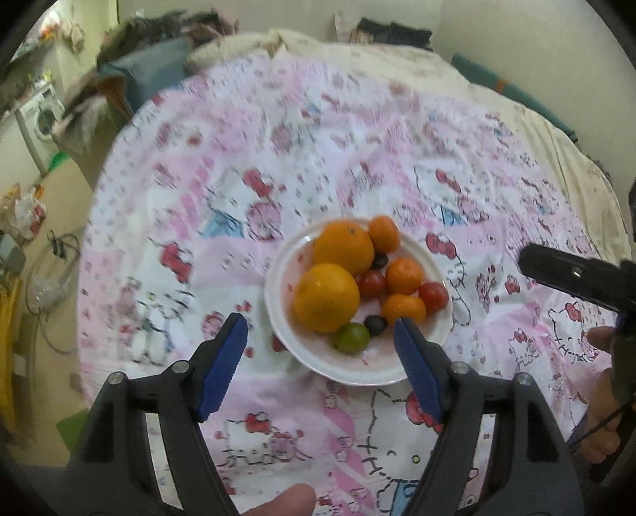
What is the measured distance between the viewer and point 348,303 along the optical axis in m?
0.21

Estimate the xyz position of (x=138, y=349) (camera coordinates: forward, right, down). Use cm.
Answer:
(17.3, -17.3, 9.0)

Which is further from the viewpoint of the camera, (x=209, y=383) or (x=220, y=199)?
(x=220, y=199)

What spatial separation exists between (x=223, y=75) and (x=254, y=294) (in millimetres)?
525

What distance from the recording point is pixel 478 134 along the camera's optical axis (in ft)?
1.72

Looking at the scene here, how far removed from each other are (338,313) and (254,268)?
0.10m

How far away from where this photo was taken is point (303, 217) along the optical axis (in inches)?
11.98

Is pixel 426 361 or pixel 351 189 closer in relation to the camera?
pixel 426 361

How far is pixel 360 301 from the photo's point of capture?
0.849 feet

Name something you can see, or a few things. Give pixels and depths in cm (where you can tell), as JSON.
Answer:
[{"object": "green fruit", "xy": [351, 337], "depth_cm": 21.4}, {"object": "washing machine", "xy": [40, 119]}, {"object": "white plate", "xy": [398, 369]}]

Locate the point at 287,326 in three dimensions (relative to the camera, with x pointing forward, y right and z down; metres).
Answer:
(0.215, -0.029, 0.066)

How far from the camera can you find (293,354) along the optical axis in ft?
0.64

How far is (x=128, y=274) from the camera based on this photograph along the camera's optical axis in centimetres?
20.9

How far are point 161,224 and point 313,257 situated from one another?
18.5 centimetres

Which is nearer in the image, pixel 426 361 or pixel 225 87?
pixel 426 361

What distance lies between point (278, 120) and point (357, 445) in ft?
1.68

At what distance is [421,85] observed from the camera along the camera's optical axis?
0.76 metres

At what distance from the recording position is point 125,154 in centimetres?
27.4
